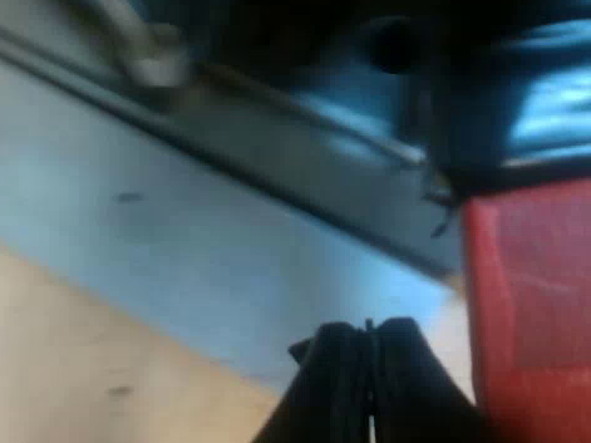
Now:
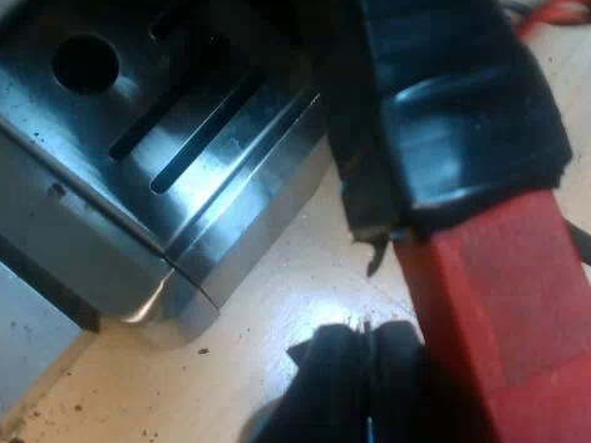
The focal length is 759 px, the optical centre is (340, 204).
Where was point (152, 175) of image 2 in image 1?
hidden
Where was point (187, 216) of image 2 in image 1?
hidden
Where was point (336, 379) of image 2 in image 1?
on the gripper
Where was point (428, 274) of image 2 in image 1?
on the gripper
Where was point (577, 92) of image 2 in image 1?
out of view
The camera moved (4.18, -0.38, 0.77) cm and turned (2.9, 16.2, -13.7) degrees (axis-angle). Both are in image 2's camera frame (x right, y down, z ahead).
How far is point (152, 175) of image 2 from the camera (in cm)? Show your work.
Match in image 1: hidden, so can't triangulate
Depth ≈ 22.7 cm
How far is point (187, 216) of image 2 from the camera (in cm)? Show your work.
Match in image 1: hidden, so can't triangulate
Depth ≈ 22.8 cm
